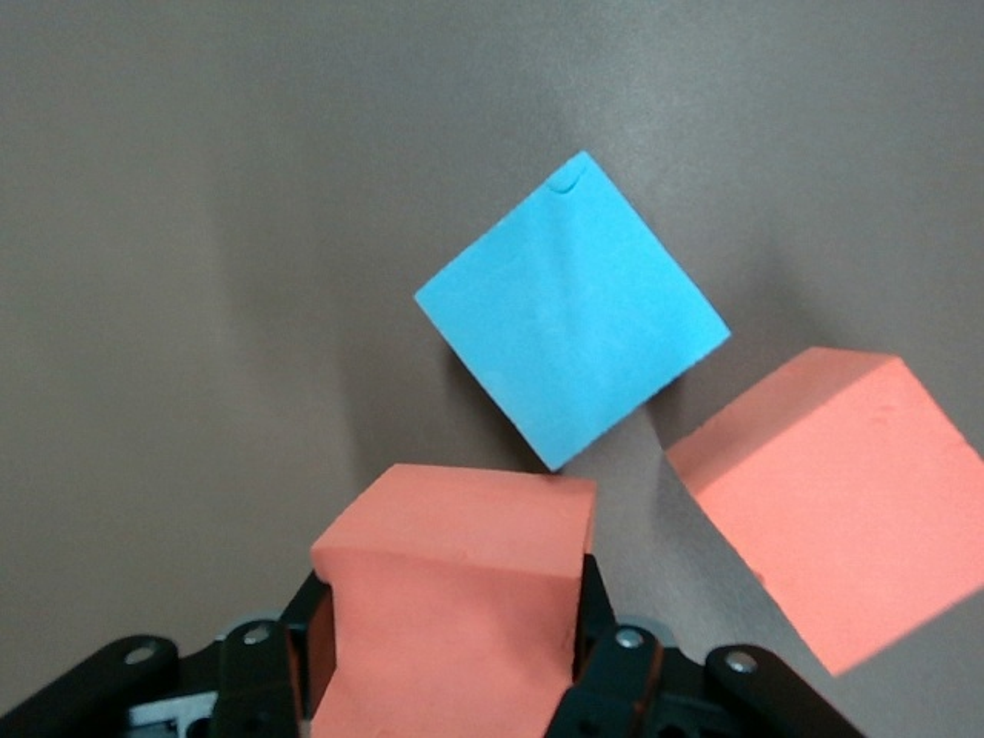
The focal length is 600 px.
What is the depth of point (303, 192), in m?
0.23
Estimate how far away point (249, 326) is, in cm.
23.2
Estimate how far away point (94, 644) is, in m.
0.25
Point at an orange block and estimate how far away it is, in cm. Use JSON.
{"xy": [455, 592], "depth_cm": 12.6}
